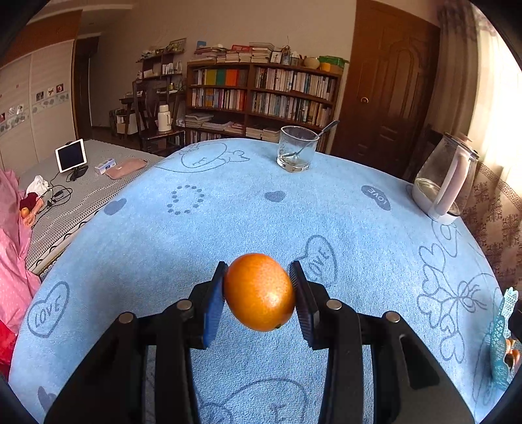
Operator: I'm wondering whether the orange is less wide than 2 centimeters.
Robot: nope
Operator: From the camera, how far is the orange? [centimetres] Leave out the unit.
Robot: 8.7
